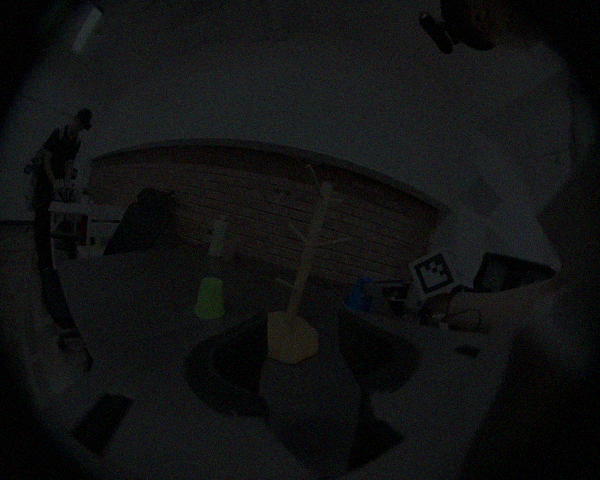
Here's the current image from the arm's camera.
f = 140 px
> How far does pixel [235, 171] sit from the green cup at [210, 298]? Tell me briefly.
My estimate is 854 mm.
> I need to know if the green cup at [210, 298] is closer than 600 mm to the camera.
Yes
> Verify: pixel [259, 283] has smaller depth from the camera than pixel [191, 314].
No
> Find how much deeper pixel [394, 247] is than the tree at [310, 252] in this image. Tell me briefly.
Around 554 mm, I think.
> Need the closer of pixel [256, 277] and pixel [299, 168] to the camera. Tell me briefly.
It looks like pixel [256, 277] is nearer.
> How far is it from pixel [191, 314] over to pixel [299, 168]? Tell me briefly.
Estimated: 874 mm.
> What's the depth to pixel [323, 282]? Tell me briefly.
Roughly 763 mm from the viewpoint.
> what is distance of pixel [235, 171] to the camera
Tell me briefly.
Estimated at 836 mm.
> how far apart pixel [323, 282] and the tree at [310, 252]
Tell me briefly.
It's about 549 mm.
